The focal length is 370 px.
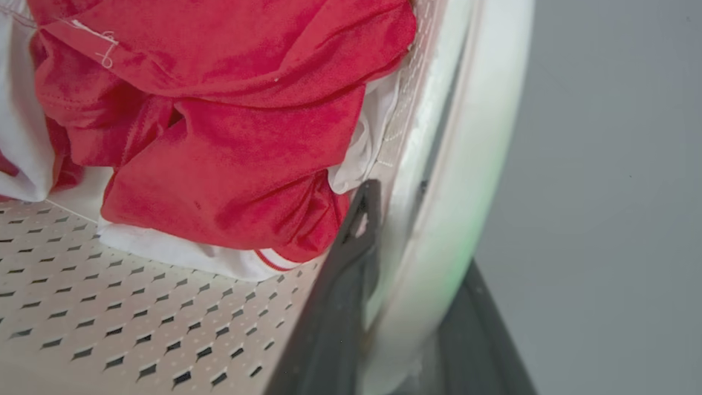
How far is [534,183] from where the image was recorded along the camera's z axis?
320mm

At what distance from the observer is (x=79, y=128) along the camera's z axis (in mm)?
206

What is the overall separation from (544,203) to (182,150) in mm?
291

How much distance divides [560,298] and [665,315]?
9.5cm

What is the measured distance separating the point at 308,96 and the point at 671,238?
34.5 cm

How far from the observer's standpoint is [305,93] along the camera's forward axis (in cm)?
19.1

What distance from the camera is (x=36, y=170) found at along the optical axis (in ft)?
0.710

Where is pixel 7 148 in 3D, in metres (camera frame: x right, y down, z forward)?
(-0.187, -0.027, 0.210)

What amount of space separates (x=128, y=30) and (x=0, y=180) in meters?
0.116

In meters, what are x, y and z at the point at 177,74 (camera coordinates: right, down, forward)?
(-0.092, -0.065, 0.197)

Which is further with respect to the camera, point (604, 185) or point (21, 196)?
point (604, 185)

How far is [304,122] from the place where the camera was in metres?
0.199

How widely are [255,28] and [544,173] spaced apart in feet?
0.899

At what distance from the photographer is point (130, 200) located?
8.37 inches

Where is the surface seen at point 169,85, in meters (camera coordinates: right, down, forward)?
(-0.095, -0.059, 0.195)

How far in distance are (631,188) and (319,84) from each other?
0.993 ft

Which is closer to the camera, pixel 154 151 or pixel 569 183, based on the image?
pixel 154 151

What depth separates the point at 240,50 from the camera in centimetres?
19.4

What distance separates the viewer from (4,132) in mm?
205

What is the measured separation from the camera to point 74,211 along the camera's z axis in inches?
9.51

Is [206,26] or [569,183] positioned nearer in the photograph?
[206,26]
